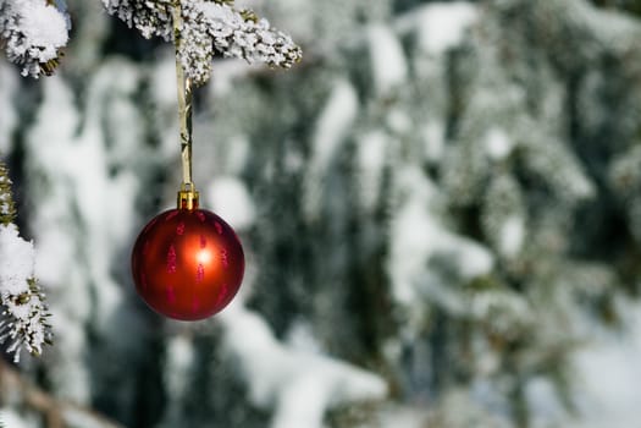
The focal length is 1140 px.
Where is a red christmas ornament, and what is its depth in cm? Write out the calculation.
Location: (187, 263)
Endpoints: (138, 236), (236, 291)
Size in pixels = sqrt((236 - 138)^2 + (291 - 236)^2) = 112 px
Actual size: about 6.0 cm
Distance = focal length * actual size / size in pixels = 1140 * 6.0 / 112 = 61.1 cm
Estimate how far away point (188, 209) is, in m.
0.616
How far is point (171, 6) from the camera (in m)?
0.572
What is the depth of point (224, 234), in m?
0.611
